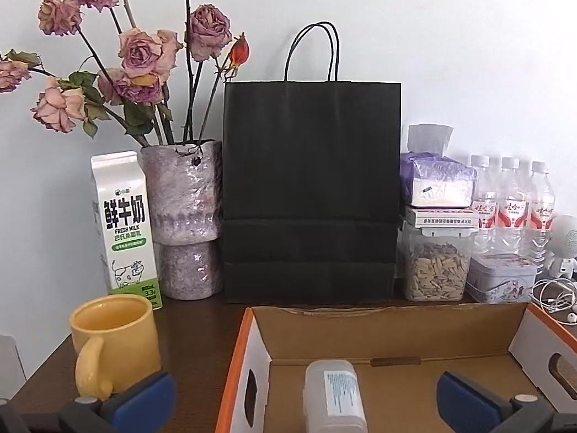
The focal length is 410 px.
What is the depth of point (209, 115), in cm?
61.4
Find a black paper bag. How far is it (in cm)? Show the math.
Position in the image: (310, 152)
Edge pixels: (223, 161), (398, 163)
Span in the image = √((398 - 223)² + (163 - 161)²) = 175 px
Real span ≈ 24.6 cm
Distance = focal length × real span / span in the image = 410 × 24.6 / 175 = 57.6 cm
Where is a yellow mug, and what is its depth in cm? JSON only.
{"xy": [102, 369], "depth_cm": 36.9}
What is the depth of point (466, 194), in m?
0.557
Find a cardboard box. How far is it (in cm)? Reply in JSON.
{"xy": [512, 349], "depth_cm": 45.0}
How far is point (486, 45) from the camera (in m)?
0.596
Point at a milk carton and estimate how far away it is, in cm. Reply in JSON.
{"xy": [120, 182], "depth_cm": 51.1}
